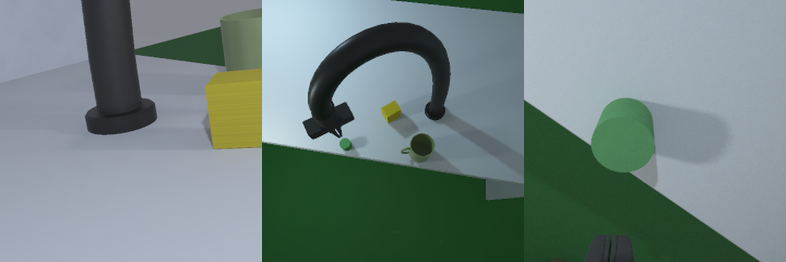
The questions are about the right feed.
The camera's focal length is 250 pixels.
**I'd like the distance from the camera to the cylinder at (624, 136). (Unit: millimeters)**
~169 millimeters

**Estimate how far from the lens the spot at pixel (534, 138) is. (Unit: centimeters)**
~98 centimeters

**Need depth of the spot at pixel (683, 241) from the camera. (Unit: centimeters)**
~125 centimeters

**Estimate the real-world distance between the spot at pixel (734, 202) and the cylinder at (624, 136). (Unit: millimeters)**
~143 millimeters

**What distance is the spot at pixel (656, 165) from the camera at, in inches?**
~9 inches

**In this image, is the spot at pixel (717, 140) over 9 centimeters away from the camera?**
yes

